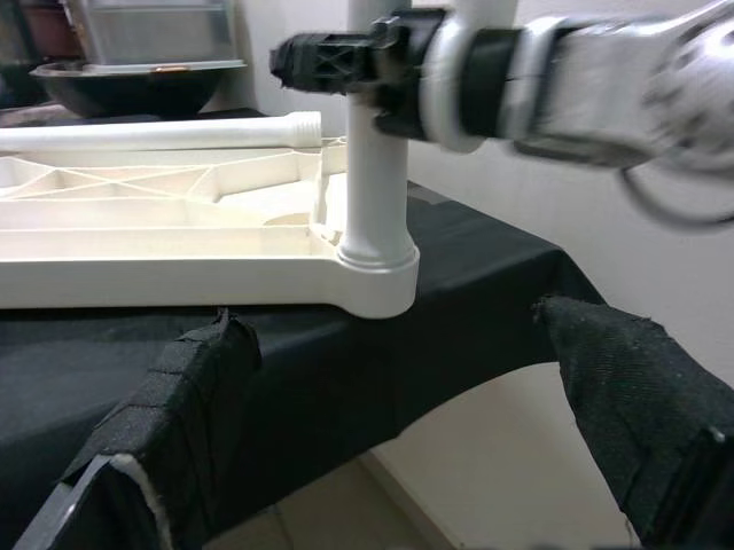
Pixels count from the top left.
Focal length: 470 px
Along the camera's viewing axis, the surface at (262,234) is 0.286 m out.
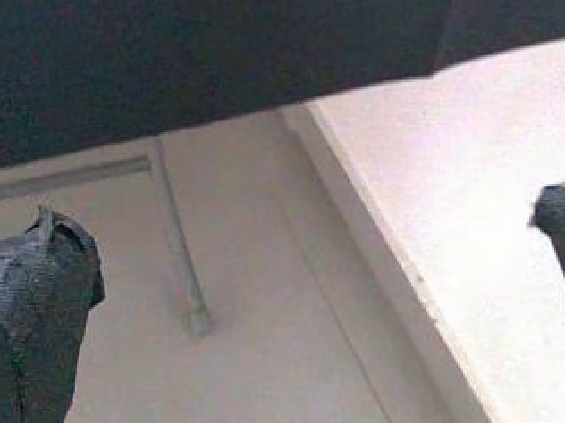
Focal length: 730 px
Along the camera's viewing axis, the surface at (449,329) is 0.801 m out.
